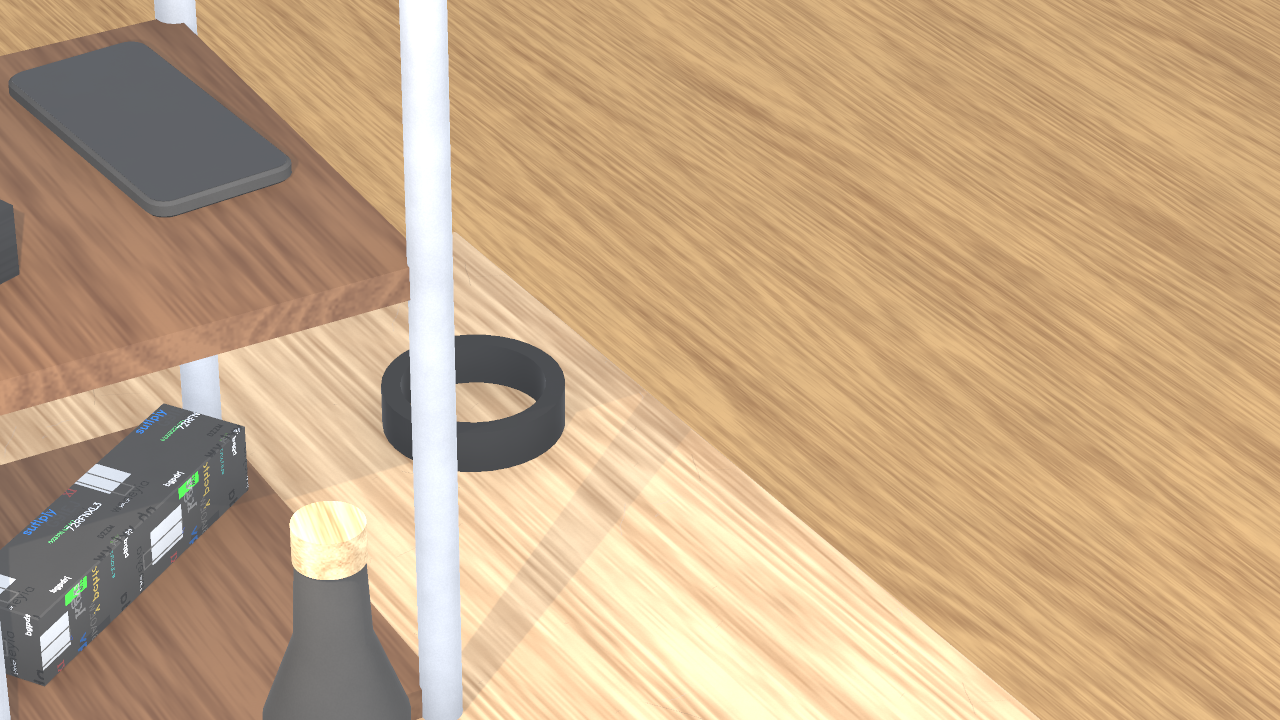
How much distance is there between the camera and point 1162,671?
2803mm

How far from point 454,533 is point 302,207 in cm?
16.3

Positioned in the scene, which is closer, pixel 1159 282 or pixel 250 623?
pixel 250 623

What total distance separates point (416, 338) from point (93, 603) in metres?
0.238

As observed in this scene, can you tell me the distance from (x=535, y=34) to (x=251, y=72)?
30.0 centimetres

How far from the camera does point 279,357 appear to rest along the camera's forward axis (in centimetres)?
194.0

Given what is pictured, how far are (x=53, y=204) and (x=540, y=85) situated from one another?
2056 millimetres

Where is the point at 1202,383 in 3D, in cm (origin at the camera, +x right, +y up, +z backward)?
(49.5, -2.1, -316.0)

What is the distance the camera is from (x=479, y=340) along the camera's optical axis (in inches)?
75.21

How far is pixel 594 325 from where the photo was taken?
10.609ft

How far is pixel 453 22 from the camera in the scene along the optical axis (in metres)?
3.744

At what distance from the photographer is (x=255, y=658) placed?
1.683 meters

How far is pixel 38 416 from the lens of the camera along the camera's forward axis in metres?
1.888

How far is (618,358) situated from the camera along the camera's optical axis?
3.187m

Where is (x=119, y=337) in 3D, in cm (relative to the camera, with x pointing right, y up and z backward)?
(-21.7, 0.9, -149.3)

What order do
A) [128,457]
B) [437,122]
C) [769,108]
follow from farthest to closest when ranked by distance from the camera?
1. [769,108]
2. [128,457]
3. [437,122]

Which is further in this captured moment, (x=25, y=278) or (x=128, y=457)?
(x=128, y=457)
